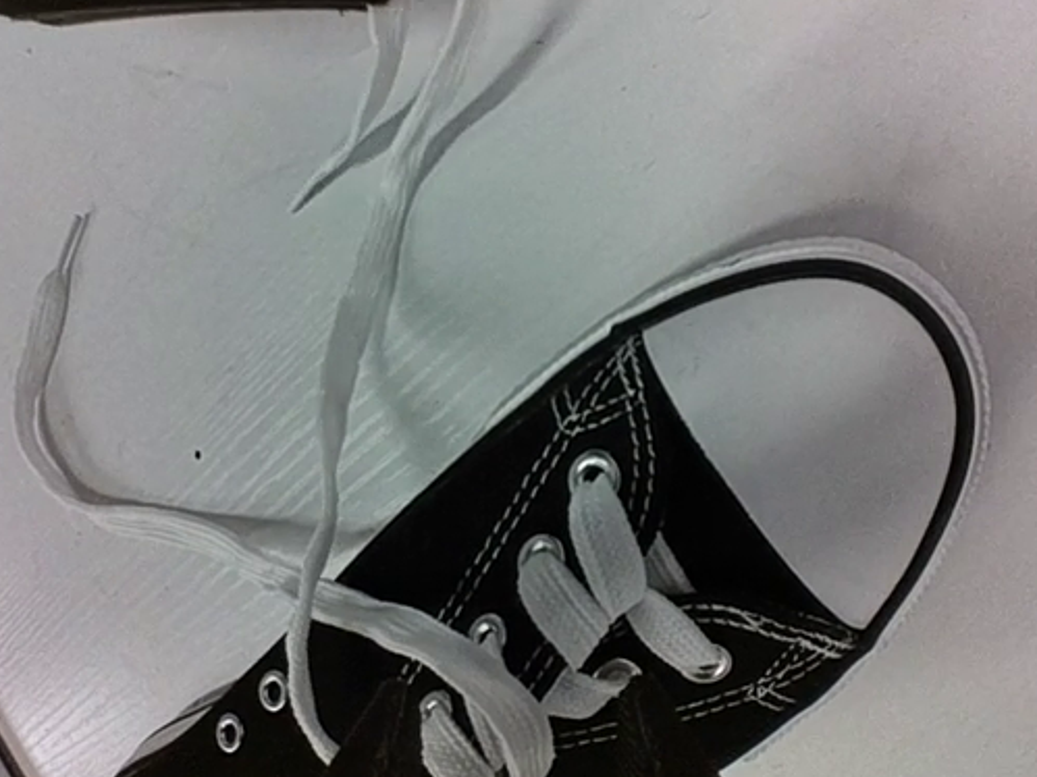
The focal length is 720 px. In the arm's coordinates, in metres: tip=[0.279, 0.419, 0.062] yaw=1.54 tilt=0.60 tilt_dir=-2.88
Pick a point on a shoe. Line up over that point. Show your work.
Shoe: pixel (709, 507)
Where the gripper would land: (553, 669)
Error right in the picture ≈ 0.024 m
Error up in the picture ≈ 0.026 m
Picture right, in the arm's axes = (cos(yaw), sin(yaw)) = (cos(1.54), sin(1.54)) = (0.031, 1.000)
Picture up, in the arm's axes = (-sin(yaw), cos(yaw)) = (-1.000, 0.031)
Move = error right × picture right + error up × picture up = 0.024 × (0.031, 1.000) + 0.026 × (-1.000, 0.031) = (-0.025, 0.025) m
New position = tip + move = (0.279, 0.419) + (-0.025, 0.025) = (0.254, 0.444) m
Distance to move = √((-0.025)² + 0.025²) = 0.035 m
Already lined up (within 0.02 m)? 0.035 ≥ 0.02, so no
